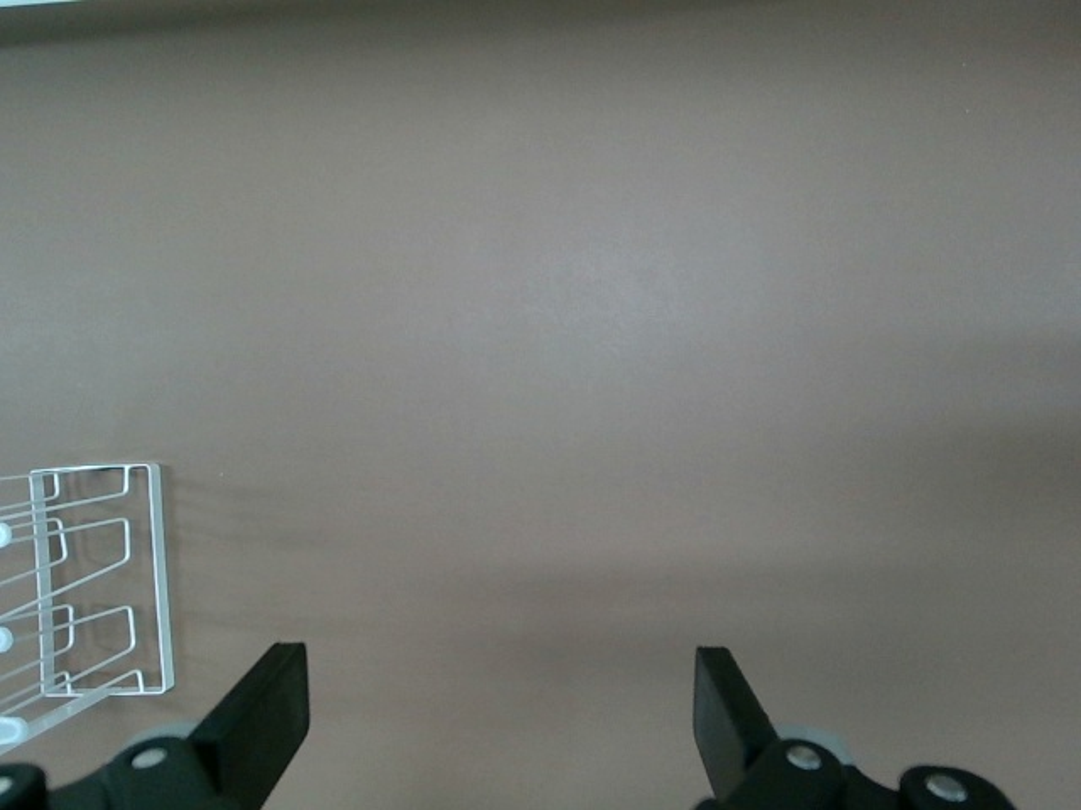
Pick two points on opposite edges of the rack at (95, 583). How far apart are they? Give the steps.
Physical size ~ 23.2 cm
Edge pixels: (87, 464), (87, 707)
Apparent size = 707 - 464 = 243 px
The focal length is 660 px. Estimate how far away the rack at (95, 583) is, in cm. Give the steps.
Distance from the camera = focal length * physical size / apparent size = 660 * 23.2 / 243 = 63.0 cm
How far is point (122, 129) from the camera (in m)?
0.637
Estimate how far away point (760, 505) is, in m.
0.575
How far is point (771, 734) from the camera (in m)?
0.113
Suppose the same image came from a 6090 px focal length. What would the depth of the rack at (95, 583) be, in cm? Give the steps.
Distance from the camera = focal length * physical size / apparent size = 6090 * 23.2 / 243 = 581.4 cm
